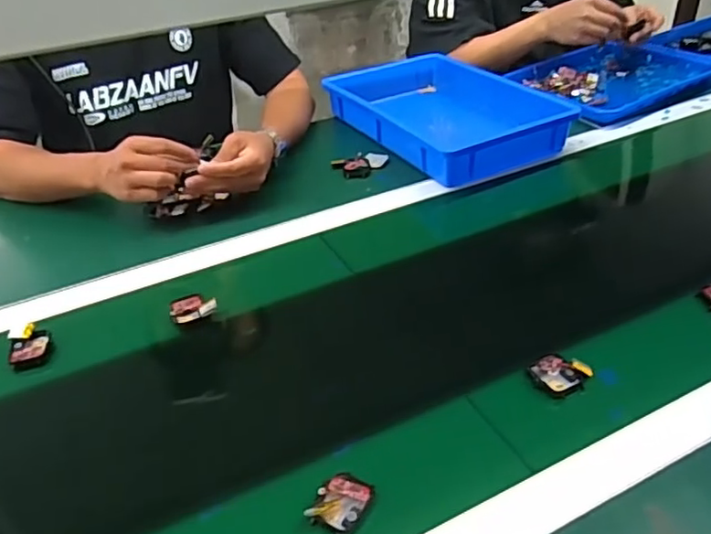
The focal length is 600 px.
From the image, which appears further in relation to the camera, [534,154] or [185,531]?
[534,154]

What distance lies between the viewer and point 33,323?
62.3cm

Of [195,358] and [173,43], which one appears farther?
[195,358]

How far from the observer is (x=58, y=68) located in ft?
2.889

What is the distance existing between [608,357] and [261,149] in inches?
19.38

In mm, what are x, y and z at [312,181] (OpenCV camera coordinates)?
(-63, -123, 870)

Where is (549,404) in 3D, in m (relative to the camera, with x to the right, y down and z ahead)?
(0.168, 0.119, 0.520)

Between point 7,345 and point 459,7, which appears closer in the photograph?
point 7,345

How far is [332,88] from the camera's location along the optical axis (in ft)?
3.290

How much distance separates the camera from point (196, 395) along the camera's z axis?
1.190m

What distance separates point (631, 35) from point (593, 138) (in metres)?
0.269

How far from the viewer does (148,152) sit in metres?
0.724

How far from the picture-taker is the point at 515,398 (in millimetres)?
528

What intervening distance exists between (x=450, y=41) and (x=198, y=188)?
0.653 metres

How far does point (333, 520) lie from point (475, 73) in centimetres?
83.8

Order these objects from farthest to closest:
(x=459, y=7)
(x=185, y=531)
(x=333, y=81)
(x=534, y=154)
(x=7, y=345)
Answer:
1. (x=459, y=7)
2. (x=333, y=81)
3. (x=534, y=154)
4. (x=7, y=345)
5. (x=185, y=531)

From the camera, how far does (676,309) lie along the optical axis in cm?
61.4

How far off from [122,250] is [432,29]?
75.0cm

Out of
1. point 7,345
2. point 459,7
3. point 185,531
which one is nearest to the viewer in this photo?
point 185,531

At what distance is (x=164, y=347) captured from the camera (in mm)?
1132

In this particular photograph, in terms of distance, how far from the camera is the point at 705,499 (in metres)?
0.437

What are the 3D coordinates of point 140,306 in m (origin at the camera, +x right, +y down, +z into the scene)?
(-0.234, 0.043, 0.656)

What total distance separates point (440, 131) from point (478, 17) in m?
0.223
